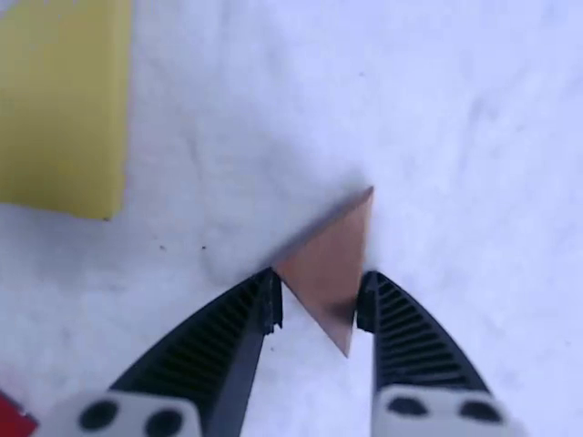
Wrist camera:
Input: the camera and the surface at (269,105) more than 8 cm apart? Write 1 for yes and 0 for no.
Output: 1
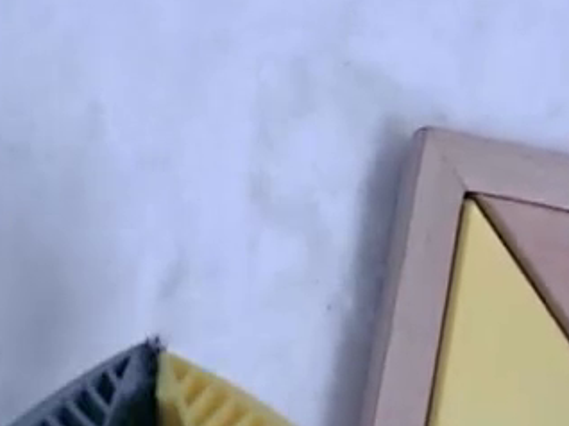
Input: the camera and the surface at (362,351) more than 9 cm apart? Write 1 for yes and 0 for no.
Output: 1
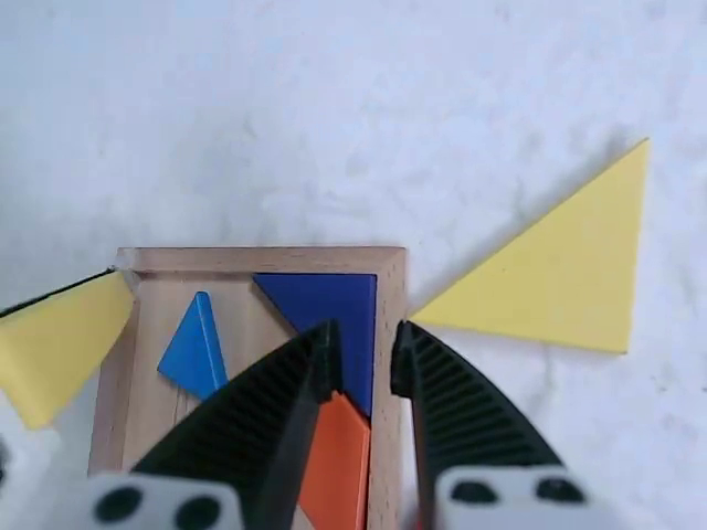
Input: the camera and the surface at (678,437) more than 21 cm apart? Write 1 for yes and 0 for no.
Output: 0
